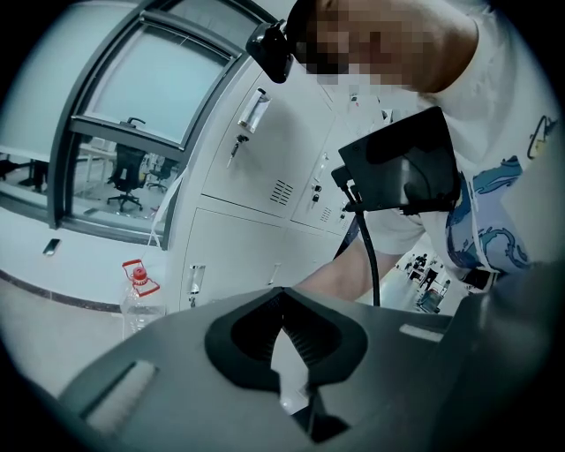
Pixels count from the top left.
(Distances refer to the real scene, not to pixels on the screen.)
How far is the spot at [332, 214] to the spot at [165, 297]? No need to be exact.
71cm
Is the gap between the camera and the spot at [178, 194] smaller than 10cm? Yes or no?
no
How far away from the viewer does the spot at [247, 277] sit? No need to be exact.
43cm
